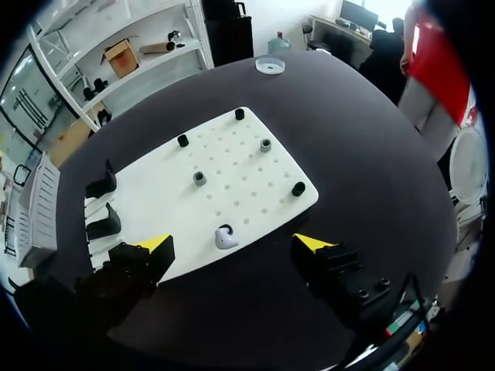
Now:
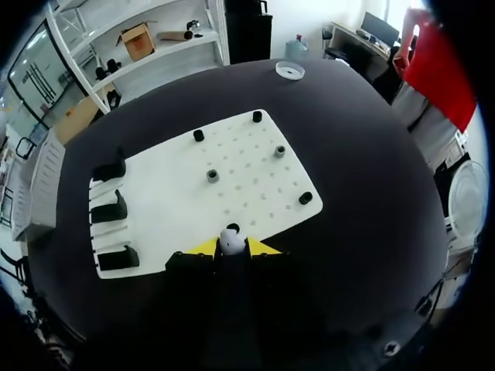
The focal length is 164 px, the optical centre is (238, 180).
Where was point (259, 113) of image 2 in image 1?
[241, 110]
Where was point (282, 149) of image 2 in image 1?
[268, 142]
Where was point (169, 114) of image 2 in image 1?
[154, 124]
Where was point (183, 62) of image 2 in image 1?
[168, 74]
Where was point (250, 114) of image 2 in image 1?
[232, 113]
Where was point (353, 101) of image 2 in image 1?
[338, 87]
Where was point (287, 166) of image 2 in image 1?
[275, 159]
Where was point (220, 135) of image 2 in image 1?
[205, 137]
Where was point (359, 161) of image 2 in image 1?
[351, 145]
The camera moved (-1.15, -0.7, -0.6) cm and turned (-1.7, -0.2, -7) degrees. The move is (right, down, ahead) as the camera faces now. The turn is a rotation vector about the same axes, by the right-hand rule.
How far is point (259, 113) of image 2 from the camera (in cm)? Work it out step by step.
Same point in image 1: (241, 110)
Lens distortion: too large to triangulate
Depth by eye: about 20.2 cm
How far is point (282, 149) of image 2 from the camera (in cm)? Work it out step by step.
Same point in image 1: (268, 142)
Lens distortion: small
With the camera's turn undone = (268, 142) rotated by (1.7, 0.2, 7) degrees = (274, 141)
Disparity in x = 274 - 282 = -8 px, too small to triangulate
Depth by eye: about 18.3 cm
